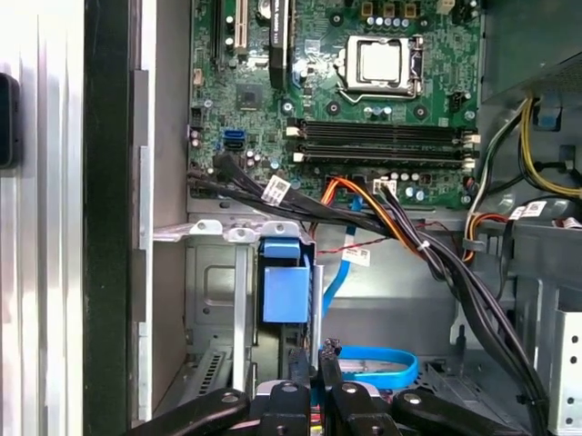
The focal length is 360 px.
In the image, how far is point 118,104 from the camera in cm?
14.5

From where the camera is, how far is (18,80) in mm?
311

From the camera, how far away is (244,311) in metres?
0.17

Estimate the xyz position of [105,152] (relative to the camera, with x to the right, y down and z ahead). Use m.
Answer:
(-0.075, -0.029, 0.145)

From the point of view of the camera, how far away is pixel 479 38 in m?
0.30

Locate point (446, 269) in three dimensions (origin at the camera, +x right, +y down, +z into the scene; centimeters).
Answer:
(10.9, 3.2, 25.1)

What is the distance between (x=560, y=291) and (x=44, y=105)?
417 mm

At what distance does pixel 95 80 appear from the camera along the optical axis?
0.473 ft

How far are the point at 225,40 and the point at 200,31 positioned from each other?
0.02m

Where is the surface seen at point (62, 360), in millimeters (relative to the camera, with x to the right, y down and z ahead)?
(-208, 125, 326)

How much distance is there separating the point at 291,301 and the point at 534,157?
286 millimetres

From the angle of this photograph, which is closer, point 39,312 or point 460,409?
point 460,409

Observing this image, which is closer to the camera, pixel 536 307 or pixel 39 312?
pixel 536 307

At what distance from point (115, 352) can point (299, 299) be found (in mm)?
82

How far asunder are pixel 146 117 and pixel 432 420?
15.1cm

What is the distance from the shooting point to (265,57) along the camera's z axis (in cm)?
29.8

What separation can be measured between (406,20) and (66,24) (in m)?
0.29

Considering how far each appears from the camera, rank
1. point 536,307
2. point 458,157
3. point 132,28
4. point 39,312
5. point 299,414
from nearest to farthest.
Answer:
point 299,414, point 132,28, point 536,307, point 458,157, point 39,312

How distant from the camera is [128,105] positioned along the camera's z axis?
0.15m

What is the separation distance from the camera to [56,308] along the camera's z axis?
0.32m

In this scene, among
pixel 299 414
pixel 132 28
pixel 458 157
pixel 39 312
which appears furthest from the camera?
pixel 39 312

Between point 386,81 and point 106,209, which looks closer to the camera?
point 106,209

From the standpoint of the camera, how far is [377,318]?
332mm
